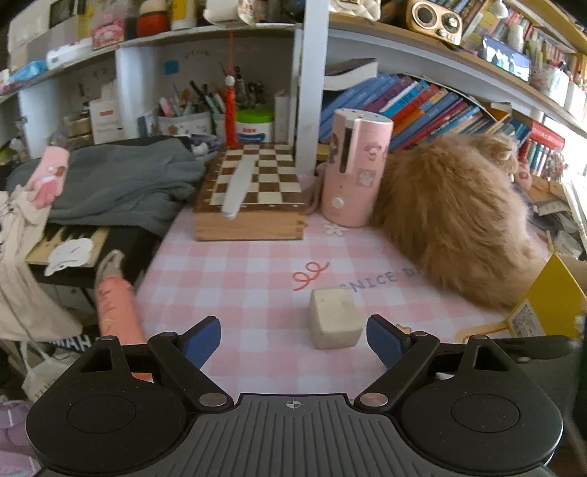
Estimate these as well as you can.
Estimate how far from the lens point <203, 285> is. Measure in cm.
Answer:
30.2
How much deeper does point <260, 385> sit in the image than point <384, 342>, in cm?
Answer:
10.3
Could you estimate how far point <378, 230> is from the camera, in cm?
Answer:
41.0
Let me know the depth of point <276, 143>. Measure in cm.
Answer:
56.1
